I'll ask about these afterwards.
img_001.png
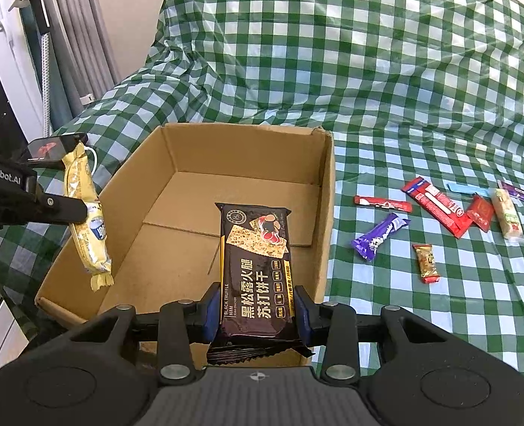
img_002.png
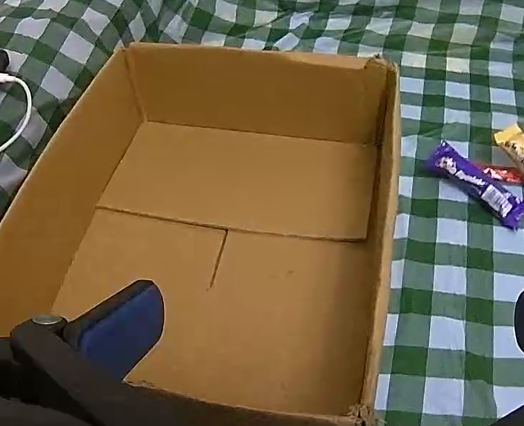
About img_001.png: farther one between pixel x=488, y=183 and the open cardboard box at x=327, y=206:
pixel x=488, y=183
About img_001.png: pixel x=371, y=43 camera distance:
20.1 inches
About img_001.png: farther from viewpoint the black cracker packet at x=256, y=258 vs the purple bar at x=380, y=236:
the purple bar
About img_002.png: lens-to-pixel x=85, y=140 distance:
19.0 inches
